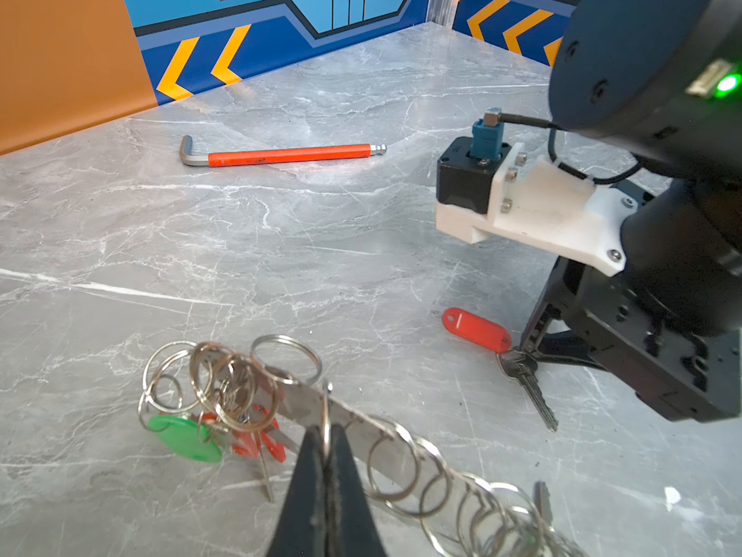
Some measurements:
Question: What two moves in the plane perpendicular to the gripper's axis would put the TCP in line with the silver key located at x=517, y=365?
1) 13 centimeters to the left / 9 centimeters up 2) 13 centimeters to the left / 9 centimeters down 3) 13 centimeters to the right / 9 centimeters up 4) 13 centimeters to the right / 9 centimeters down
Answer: 4)

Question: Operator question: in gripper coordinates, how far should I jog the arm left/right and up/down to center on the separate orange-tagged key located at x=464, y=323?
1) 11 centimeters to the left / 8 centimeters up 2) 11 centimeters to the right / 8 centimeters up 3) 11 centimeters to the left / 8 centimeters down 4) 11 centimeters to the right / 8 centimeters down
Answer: 4)

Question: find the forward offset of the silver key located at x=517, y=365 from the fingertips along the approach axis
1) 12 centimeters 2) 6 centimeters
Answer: 1)

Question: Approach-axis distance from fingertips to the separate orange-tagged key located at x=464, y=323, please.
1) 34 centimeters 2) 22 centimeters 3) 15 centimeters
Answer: 3)

